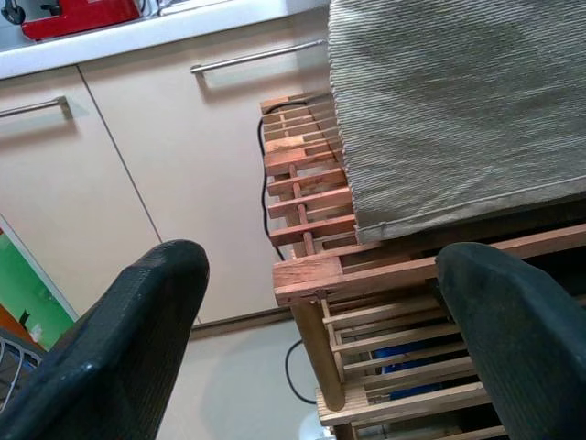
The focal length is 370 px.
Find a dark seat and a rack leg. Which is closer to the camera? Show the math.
Dark seat: at (113, 371), depth ≈ 5.7 cm
Rack leg: at (308, 316), depth ≈ 30.6 cm
Compare the depths: 5.7 < 30.6
Answer: dark seat
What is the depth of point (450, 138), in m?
0.220
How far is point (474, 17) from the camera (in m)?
0.184
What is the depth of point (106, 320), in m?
0.063
